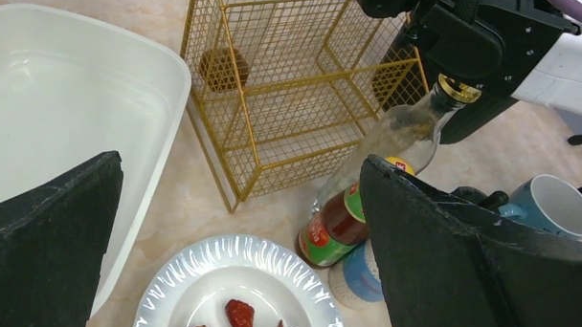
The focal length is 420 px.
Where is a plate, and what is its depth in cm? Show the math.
Position in the image: (239, 268)
Edge pixels: (148, 287), (325, 287)
Size in pixels = 325 - 148 = 177 px
Physical size ≈ 18.2 cm
Depth = focal length × physical size / size in pixels = 420 × 18.2 / 177 = 43.2 cm
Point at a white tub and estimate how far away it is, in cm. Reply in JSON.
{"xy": [48, 89], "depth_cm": 54.4}
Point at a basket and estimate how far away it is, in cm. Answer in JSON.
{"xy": [284, 108], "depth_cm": 62.6}
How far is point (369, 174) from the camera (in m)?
0.137
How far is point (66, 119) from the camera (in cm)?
52.3
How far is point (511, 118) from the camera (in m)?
0.742
